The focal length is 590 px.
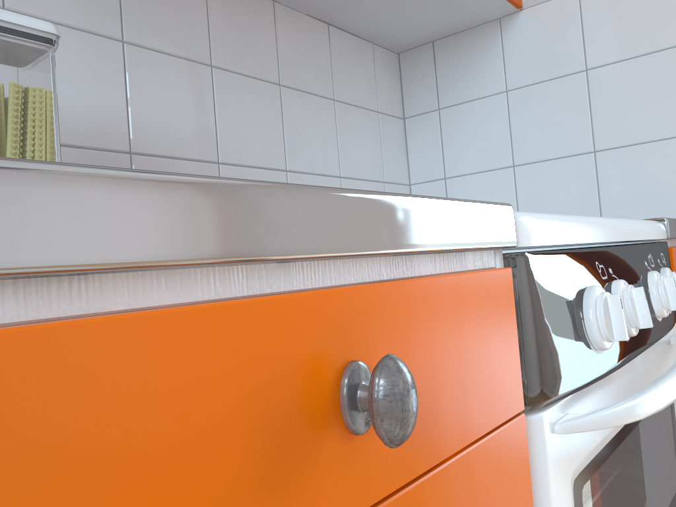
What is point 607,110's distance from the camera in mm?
1298

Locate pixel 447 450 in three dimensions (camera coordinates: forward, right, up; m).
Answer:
(0.33, 0.07, -0.12)

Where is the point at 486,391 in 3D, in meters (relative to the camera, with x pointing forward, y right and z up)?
(0.38, 0.11, -0.09)

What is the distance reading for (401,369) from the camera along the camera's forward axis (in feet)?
0.83

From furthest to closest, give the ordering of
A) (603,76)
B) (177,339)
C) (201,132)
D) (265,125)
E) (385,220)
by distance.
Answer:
(603,76) → (265,125) → (201,132) → (385,220) → (177,339)

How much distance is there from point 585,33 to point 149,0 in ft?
3.12

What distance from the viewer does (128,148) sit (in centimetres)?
96

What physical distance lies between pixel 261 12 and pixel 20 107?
2.38ft

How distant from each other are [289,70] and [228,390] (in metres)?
1.15

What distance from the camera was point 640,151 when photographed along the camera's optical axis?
1257 millimetres

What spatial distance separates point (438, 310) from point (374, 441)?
91 mm

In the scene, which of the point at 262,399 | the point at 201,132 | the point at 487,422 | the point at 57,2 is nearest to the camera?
the point at 262,399

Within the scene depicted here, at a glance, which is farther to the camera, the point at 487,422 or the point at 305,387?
the point at 487,422

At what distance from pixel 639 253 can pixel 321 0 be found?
87 centimetres

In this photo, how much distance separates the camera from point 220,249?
0.22 meters

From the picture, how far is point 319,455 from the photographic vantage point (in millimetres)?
249

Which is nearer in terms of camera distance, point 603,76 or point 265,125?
point 265,125

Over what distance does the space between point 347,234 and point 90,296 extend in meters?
0.13

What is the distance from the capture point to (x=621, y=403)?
19.9 inches

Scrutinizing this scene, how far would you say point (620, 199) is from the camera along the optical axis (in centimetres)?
128

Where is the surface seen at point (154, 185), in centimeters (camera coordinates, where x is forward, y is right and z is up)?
(20, -6, 2)

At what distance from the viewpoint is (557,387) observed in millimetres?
463

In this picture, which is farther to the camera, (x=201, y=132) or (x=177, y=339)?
(x=201, y=132)
